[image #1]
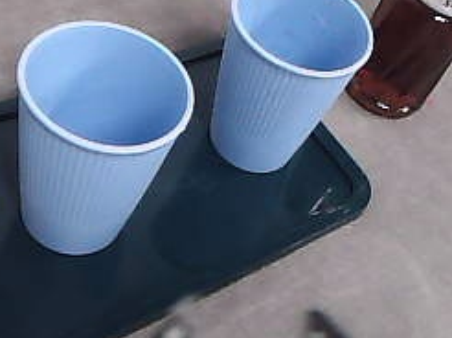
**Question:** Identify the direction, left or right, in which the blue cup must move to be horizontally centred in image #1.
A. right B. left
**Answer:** A.

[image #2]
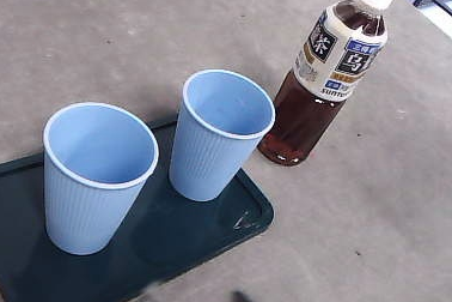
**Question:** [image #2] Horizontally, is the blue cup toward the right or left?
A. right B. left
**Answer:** B.

